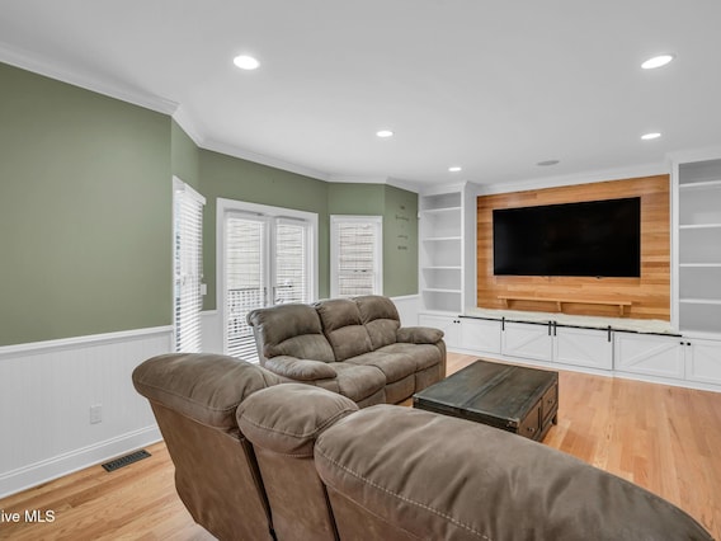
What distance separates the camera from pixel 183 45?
2214 millimetres

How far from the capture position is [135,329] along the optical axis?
2.82 metres

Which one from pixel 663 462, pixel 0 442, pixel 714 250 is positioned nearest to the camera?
pixel 0 442

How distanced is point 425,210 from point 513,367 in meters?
3.48

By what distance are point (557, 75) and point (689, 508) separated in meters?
2.74

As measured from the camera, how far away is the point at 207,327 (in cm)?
391

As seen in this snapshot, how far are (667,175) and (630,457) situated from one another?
3818mm

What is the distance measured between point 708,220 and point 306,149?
471cm

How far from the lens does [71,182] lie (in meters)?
2.51

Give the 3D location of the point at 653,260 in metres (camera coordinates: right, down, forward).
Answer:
(3.73, -0.12, 5.12)

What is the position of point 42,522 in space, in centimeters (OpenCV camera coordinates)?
(-171, 135, 202)

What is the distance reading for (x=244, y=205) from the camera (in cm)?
426

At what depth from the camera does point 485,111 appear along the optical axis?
3265 millimetres

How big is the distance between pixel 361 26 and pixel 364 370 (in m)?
2.52

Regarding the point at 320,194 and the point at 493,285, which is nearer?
the point at 320,194

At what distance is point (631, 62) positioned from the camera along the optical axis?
8.19ft

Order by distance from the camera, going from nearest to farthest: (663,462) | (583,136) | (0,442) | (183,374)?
(183,374), (0,442), (663,462), (583,136)

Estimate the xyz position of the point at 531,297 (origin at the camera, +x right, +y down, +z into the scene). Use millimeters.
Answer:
(2563, 411, 5971)

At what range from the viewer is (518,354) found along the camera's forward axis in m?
5.56

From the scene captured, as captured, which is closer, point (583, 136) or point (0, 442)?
point (0, 442)

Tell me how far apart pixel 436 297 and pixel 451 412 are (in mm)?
4194

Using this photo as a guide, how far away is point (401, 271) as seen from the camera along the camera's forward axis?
6.04 metres

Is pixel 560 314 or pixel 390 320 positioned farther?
pixel 560 314
